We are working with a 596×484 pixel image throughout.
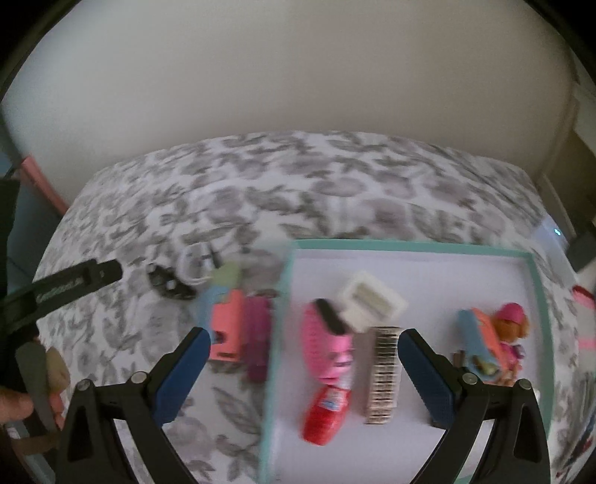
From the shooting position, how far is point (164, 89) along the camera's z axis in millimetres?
330

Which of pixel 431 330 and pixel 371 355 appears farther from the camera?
pixel 431 330

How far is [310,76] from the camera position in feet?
0.990

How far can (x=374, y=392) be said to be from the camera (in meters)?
0.144

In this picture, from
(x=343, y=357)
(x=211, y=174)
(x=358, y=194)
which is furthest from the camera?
(x=211, y=174)

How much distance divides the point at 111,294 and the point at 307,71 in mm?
478

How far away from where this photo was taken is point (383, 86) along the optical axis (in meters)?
0.288

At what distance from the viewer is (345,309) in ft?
0.597

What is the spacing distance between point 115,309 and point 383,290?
13.21 inches

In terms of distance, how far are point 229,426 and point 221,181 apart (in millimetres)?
324

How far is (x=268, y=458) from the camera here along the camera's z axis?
0.128 meters

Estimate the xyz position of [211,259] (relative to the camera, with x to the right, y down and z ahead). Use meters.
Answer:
(-0.092, -0.003, 0.222)

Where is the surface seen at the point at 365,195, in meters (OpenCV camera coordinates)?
(0.078, -0.083, 0.269)

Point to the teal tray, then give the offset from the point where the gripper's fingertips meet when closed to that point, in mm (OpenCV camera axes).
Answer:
(276, 357), offset (-21, 38, 39)

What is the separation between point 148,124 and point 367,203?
0.563m

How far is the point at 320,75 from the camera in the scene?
0.297m

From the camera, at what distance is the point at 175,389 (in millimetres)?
66

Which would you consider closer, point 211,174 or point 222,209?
point 222,209
